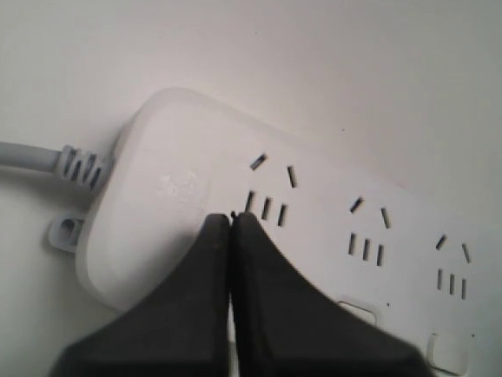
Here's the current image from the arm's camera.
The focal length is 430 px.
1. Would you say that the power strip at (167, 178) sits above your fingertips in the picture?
yes
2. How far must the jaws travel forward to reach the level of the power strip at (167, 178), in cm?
2.5 centimeters
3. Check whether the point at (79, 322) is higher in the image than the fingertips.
no
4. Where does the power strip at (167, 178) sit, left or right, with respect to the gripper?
left
